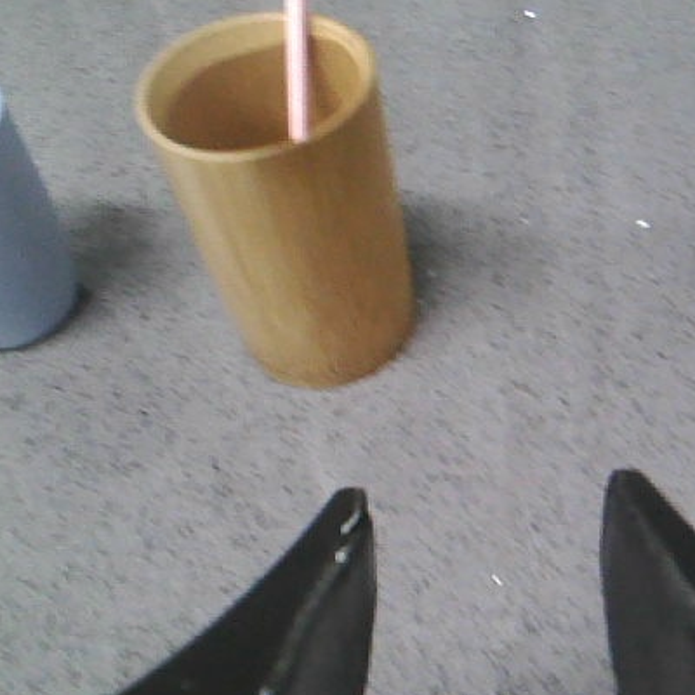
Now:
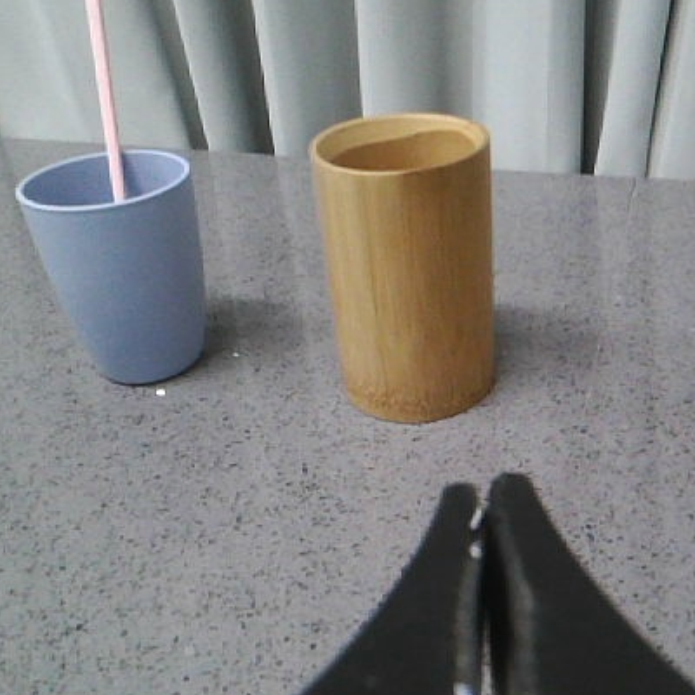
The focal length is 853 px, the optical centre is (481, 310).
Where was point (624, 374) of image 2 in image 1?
[568, 299]
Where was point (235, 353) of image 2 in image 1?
[116, 292]
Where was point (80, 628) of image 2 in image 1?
out of view
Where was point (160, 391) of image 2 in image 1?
[35, 357]
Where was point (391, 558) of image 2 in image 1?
hidden
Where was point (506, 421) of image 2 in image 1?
[439, 379]
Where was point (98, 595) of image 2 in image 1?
[3, 663]
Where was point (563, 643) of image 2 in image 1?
on the gripper
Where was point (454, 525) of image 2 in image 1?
on the gripper
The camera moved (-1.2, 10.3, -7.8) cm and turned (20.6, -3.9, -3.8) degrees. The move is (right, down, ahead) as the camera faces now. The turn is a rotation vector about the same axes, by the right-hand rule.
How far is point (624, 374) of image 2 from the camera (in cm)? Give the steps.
Same point in image 1: (568, 299)
Lens distortion: small
Corrected for the turn = (568, 299) rotated by (-20.6, 3.9, 3.8) degrees = (625, 628)
Shift in y = 628 - 374 = 254 px
Pixels from centre = 628 - 310 = 318 px
Depth = (focal length * move down - pixels from centre * move ahead) / shift = (853 * 10.3 - 318 * (-7.8)) / 254 = (8785.9 - (-2480.4)) / 254 = 11266.3 / 254 = 44.4 cm
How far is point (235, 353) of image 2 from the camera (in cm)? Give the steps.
Same point in image 1: (116, 292)
Lens distortion: small
Corrected for the turn = (116, 292) rotated by (-20.6, 3.9, 3.8) degrees = (158, 582)
Shift in y = 582 - 353 = 229 px
Pixels from centre = 582 - 310 = 272 px
Depth = (focal length * move down - pixels from centre * move ahead) / shift = (853 * 10.3 - 272 * (-7.8)) / 229 = (8785.9 - (-2121.6)) / 229 = 10907.5 / 229 = 47.6 cm
